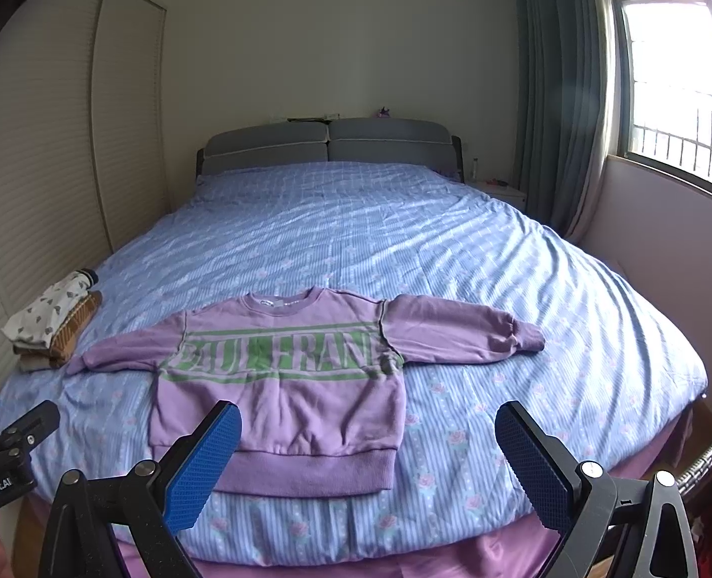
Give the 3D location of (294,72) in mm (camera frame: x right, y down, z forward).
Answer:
(-482, -1657, 1908)

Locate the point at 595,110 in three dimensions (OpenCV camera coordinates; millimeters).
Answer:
(1367, -1086, 1167)

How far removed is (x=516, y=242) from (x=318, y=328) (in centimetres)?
68.4

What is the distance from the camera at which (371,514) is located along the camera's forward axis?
0.278 m

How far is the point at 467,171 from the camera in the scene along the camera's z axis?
2325 millimetres

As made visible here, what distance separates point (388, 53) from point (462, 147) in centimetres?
98.5

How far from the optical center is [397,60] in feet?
6.253

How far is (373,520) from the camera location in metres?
0.272

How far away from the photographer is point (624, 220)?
3.956ft

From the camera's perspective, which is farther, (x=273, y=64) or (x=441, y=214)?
(x=273, y=64)

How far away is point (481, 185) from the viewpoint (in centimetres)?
228.5

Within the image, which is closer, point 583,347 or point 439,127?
point 583,347

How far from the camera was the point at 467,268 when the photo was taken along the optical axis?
69.9cm

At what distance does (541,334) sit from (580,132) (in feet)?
5.669

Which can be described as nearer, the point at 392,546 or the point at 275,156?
the point at 392,546

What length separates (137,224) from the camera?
5.879ft

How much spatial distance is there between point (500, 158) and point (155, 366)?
9.003 feet

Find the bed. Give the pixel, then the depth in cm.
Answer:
(414, 227), 94.8 cm
